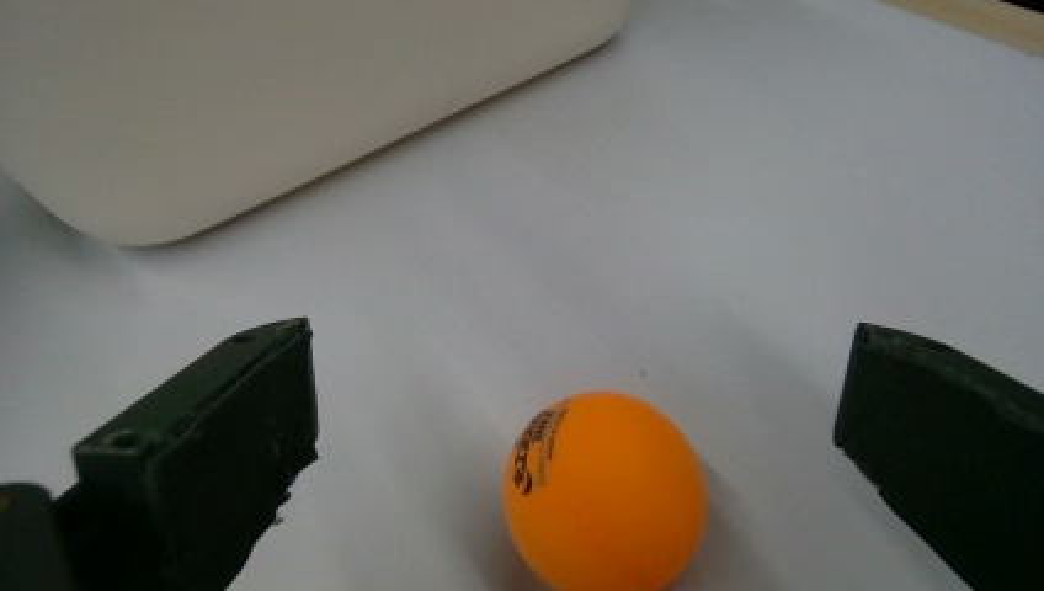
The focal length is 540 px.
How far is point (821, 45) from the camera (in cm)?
24.6
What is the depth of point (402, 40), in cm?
17.7
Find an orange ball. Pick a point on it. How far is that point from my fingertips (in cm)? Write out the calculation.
Where the fingertips would meet: pixel (563, 326), depth ≈ 11.2 cm
Orange ball: pixel (604, 474), depth ≈ 9.5 cm
Forward = object depth − fingertip depth = 9.5 − 11.2 = -1.7 cm
Right of the fingertips ≈ 0.6 cm
Down from the fingertips ≈ 2.5 cm
Distance = √(forward² + right² + down²) = √((-1.7)² + 0.6² + 2.5²) = 3.1 cm
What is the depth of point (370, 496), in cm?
13.2
